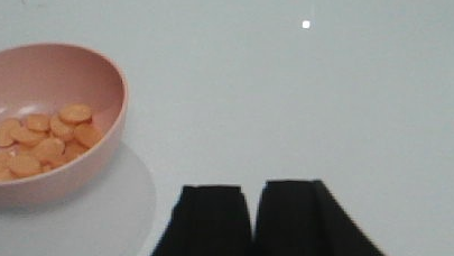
Q: how far are the fingertips from the pink bowl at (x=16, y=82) (inches)? Number only.
Answer:
13.7
